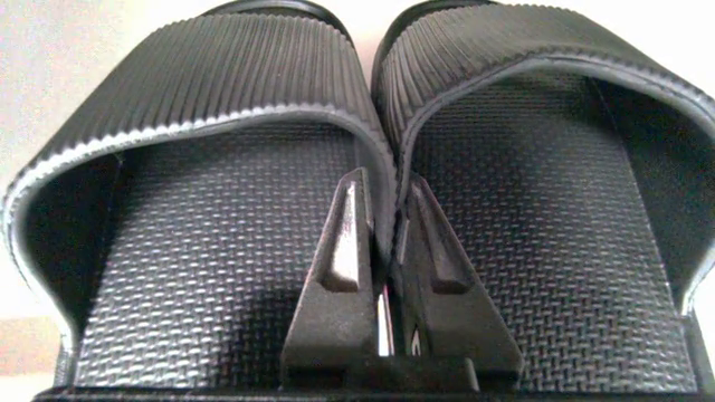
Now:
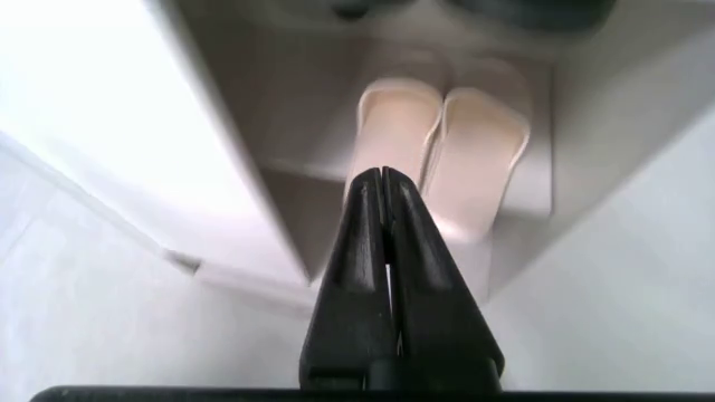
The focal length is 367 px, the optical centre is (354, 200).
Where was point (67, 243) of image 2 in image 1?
out of view
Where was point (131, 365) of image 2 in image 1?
out of view
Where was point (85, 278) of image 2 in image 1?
out of view
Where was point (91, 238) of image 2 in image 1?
out of view
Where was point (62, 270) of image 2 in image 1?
out of view
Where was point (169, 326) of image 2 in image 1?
out of view
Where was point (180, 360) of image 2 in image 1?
out of view
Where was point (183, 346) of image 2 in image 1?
out of view
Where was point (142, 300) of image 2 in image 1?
out of view
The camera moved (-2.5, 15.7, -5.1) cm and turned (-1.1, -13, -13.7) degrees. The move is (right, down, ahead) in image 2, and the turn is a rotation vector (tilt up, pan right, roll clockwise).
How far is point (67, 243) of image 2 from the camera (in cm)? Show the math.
Same point in image 1: out of view, so can't triangulate
Depth ≈ 88.8 cm
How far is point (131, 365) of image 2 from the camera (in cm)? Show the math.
Same point in image 1: out of view, so can't triangulate
Depth ≈ 72.8 cm
